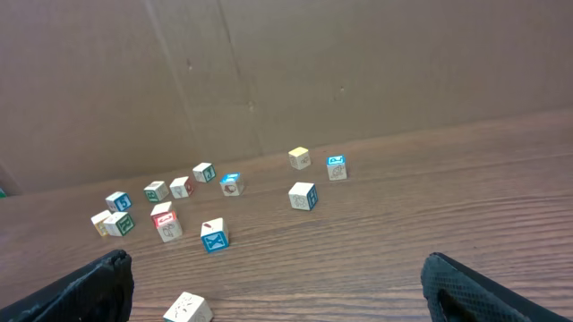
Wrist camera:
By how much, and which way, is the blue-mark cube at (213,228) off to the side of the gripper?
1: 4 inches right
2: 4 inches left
2
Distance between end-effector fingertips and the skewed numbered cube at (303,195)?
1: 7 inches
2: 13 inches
2
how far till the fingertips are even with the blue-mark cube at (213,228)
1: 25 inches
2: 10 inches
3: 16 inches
2
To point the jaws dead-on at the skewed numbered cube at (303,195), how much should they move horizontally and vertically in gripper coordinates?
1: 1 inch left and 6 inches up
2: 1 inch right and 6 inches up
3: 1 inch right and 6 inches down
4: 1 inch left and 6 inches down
3
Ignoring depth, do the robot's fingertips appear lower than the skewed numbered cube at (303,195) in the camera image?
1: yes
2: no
1
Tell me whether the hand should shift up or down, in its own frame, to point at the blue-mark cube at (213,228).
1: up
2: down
2
